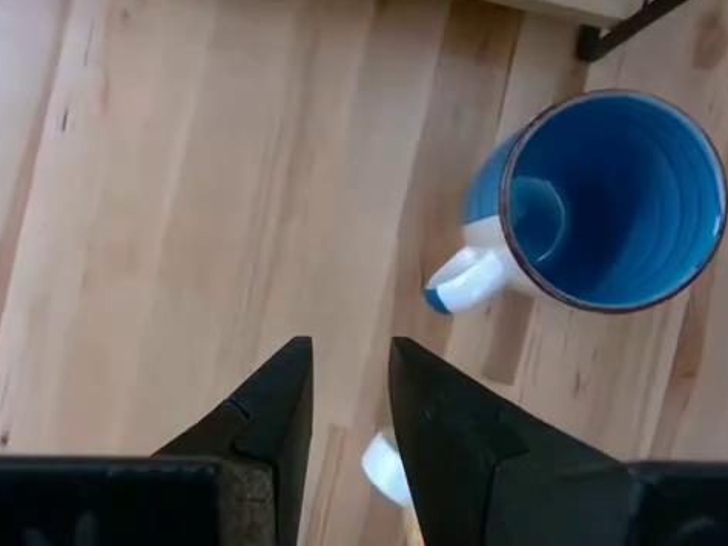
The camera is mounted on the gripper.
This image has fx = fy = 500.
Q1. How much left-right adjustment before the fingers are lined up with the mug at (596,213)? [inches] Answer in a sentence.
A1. To be in line with the mug at (596,213), the fingertips should slide 5.4 inches to the right.

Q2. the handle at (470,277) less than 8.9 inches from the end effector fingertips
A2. Yes.

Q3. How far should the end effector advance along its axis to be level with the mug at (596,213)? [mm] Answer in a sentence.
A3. For the fingertips to be even with the mug at (596,213), the arm must advance 158 millimetres.

